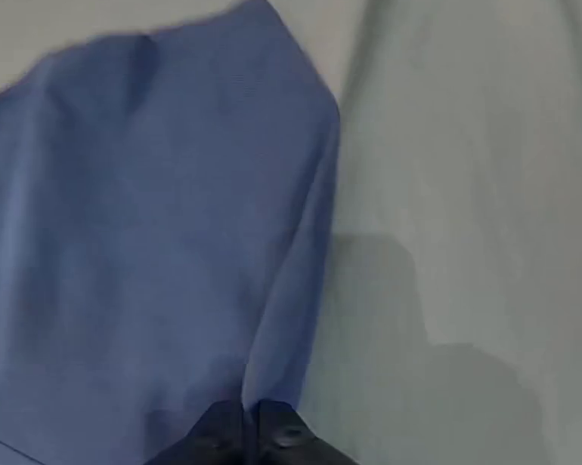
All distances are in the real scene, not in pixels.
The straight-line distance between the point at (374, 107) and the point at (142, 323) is 12.2 centimeters.
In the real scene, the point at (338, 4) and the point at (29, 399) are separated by 22.3 centimeters, point to point.
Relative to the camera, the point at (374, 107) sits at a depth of 16.9 centimeters.
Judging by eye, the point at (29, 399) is 12.3 centimeters from the camera.
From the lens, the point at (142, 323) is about 13.4 centimeters away.
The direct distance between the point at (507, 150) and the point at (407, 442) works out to 11.6 centimeters.
